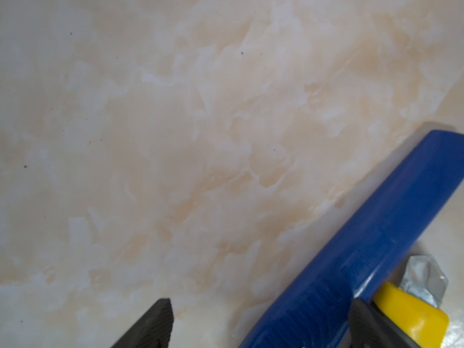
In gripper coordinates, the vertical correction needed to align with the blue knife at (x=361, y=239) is 0.024 meters up.
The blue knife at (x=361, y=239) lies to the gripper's right.
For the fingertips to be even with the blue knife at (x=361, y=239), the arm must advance 0.015 meters.
